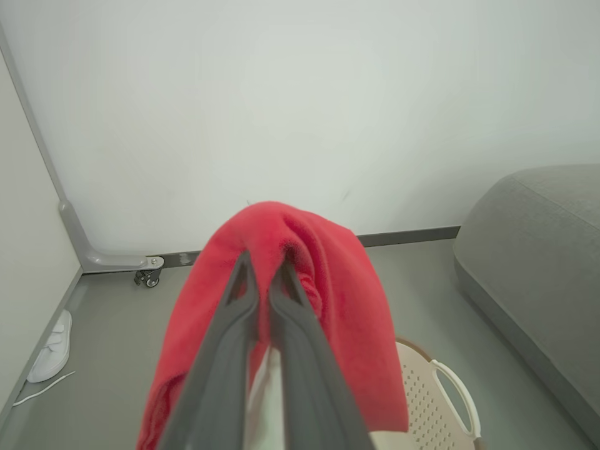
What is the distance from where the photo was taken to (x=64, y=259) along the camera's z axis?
0.63 m

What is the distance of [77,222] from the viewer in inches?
26.51

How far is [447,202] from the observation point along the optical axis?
3.085 feet

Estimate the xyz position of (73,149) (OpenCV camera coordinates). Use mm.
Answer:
(-485, -163, 609)

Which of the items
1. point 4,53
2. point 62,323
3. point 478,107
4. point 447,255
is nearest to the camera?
point 4,53

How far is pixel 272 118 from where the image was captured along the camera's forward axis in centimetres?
67.9

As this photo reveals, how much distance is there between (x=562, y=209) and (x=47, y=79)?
3.113 ft

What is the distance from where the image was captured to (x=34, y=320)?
523 mm

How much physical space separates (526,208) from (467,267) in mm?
195

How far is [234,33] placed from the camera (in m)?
0.57

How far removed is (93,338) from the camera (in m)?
0.63

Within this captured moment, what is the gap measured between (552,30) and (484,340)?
0.70 meters

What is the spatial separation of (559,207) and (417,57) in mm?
398

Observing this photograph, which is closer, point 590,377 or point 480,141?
point 590,377

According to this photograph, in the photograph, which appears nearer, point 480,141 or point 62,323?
point 62,323

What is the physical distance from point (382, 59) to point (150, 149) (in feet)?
1.76

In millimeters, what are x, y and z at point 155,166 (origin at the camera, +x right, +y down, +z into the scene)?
(-329, -134, 676)

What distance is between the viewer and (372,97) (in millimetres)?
703

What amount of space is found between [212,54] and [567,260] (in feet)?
2.33

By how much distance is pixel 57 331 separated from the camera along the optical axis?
0.59 m

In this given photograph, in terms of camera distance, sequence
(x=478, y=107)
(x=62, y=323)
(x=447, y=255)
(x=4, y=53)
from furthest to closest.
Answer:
(x=447, y=255) > (x=478, y=107) > (x=62, y=323) > (x=4, y=53)

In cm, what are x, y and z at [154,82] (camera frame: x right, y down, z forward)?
(-28.9, -28.5, 58.2)
